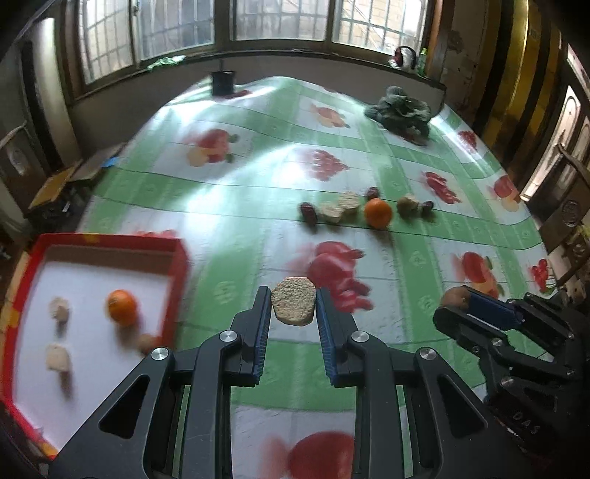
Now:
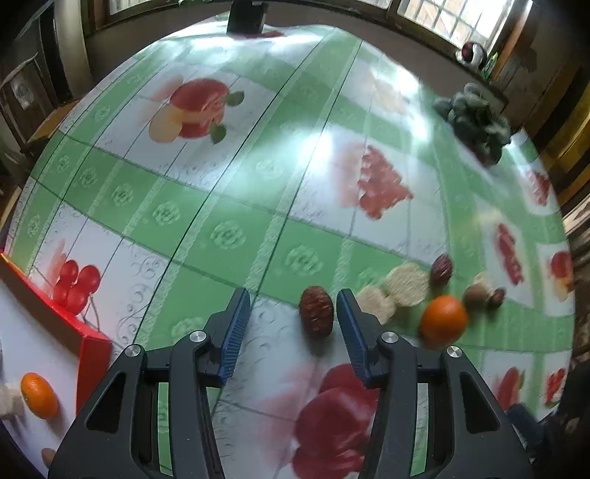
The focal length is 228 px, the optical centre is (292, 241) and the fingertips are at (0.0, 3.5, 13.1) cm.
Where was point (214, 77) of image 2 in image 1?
[217, 127]
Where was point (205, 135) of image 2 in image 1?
[223, 160]
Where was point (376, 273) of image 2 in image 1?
[330, 201]
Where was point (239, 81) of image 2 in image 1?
[232, 128]
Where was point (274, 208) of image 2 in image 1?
[269, 185]
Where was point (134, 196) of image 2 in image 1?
[187, 194]
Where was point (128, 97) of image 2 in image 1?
[164, 143]
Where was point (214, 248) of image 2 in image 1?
[243, 205]
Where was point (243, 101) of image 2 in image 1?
[238, 139]
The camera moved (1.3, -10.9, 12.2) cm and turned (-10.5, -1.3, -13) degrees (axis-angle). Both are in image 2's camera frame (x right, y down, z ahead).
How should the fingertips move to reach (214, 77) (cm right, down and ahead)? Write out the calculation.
Match in image 1: (217, 127)
Lens distortion: too large to triangulate
Depth by eye ≈ 18.4 cm
Right of the camera ≈ -8.3 cm
Down from the camera ≈ -17.3 cm
Offset = (right, down, depth) - fingertips = (-8.3, -17.3, 18.4) - (0.0, 3.5, 13.1) = (-8.3, -20.8, 5.3) cm
Between the fingers? no
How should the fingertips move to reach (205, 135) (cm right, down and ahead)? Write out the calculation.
Match in image 1: (223, 160)
Lens distortion: too large to triangulate
Depth by eye ≈ 17.5 cm
Right of the camera ≈ -7.6 cm
Down from the camera ≈ -9.3 cm
Offset = (right, down, depth) - fingertips = (-7.6, -9.3, 17.5) - (0.0, 3.5, 13.1) = (-7.6, -12.8, 4.4) cm
Between the fingers? no
